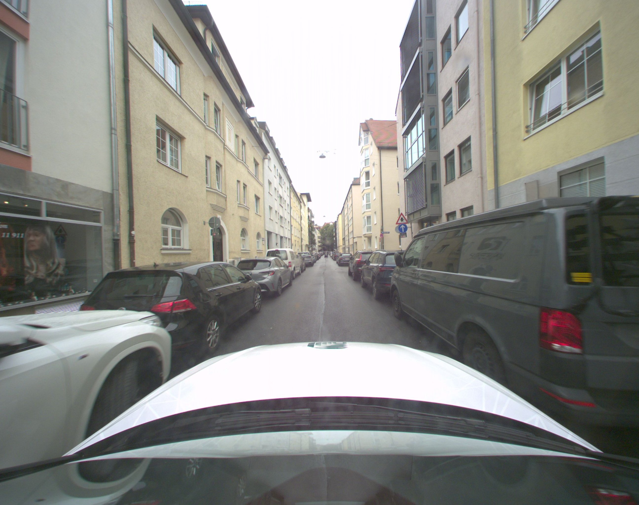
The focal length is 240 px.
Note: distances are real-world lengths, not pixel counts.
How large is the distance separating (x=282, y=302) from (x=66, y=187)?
5858 mm

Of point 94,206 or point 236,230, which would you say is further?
point 236,230

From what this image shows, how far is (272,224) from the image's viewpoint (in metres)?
26.4

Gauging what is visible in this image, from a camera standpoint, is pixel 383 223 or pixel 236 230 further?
pixel 383 223

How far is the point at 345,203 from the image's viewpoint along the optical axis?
65200 millimetres

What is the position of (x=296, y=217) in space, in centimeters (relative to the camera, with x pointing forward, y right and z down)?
(4997, -573, -684)

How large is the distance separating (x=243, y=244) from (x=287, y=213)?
19.8 metres

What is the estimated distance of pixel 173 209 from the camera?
32.0ft

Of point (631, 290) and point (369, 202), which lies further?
point (369, 202)

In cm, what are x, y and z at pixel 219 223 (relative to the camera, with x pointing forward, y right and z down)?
(1182, -519, -134)

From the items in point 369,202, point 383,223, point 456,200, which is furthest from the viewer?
point 369,202

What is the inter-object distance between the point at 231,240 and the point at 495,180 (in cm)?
1370

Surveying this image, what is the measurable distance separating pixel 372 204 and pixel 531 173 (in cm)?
2239

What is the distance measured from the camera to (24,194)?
473cm

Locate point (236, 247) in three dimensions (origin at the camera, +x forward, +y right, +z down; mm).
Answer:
(15934, -5834, -249)

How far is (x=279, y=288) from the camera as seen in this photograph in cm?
844

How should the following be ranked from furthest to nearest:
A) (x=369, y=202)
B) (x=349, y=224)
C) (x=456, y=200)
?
(x=349, y=224) → (x=369, y=202) → (x=456, y=200)

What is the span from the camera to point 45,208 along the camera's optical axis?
5.12 metres

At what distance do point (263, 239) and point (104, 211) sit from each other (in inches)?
643

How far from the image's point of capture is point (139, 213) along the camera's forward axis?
7.69 meters

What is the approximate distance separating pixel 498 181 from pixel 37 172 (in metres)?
11.9

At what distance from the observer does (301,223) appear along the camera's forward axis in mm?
60362

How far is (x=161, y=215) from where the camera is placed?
28.7ft
